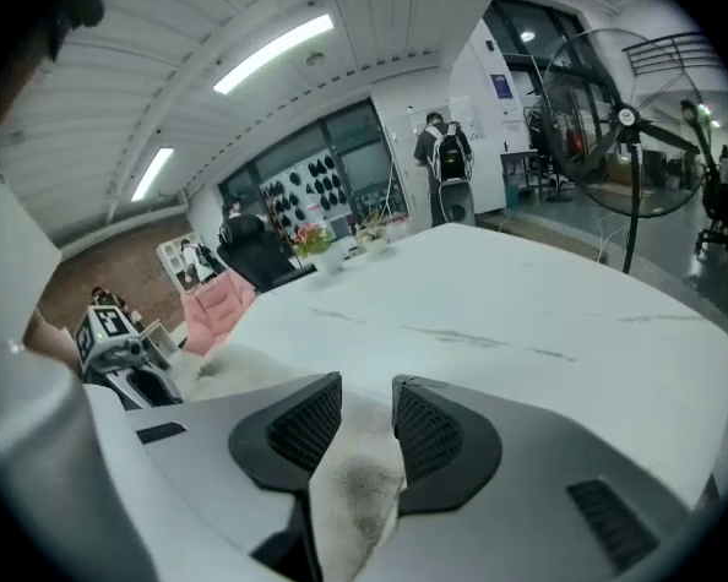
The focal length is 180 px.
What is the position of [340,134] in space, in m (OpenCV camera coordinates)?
(-0.425, -2.705, 2.601)

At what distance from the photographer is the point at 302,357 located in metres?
0.25

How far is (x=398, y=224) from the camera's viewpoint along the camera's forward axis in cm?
258.2

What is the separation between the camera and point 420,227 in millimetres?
2540

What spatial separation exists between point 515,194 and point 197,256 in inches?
222.51

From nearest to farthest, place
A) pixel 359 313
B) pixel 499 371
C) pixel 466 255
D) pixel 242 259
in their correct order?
pixel 499 371, pixel 359 313, pixel 466 255, pixel 242 259

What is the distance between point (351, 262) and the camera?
0.53 metres

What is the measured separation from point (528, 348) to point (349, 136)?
3685 millimetres

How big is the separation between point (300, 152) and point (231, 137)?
1270 millimetres

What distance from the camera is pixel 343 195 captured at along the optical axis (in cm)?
310.3

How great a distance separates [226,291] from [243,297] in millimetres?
255

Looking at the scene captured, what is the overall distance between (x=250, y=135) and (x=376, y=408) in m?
4.03

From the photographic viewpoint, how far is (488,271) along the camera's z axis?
26.7 centimetres

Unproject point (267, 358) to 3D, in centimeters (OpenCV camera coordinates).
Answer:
(-15.5, 10.9, 27.2)

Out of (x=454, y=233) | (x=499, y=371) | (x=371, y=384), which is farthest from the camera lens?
(x=454, y=233)

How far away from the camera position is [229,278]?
4.919ft

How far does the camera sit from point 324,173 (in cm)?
295.3

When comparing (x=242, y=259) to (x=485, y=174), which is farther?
(x=485, y=174)

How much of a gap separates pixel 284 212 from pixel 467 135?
3374 mm

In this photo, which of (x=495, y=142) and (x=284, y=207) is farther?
(x=284, y=207)

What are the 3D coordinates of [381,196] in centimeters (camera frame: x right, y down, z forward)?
(30.6, -164.5, 299.8)

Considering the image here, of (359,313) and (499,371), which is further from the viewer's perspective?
(359,313)

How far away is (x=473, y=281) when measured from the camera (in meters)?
0.26
